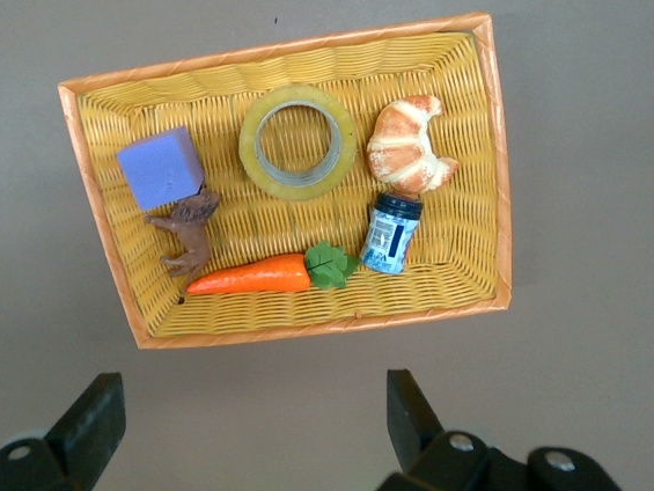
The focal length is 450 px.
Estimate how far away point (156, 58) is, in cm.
46.2
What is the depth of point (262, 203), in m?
0.493
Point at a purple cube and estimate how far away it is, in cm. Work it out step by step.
Pixel: (161, 166)
Edges: (127, 181), (197, 156)
Apparent span = √((197 − 127)² + (181 − 156)²) = 74 px
Real span ≈ 7.3 cm
Depth = focal length × real span ÷ apparent span = 450 × 7.3 ÷ 74 = 44.4 cm
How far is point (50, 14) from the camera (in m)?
0.455
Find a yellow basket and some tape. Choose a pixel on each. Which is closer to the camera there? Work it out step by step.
Yellow basket: at (457, 273), depth ≈ 48.6 cm
Tape: at (298, 187), depth ≈ 43.7 cm
Depths: 43.7 < 48.6
Closer to the camera: tape
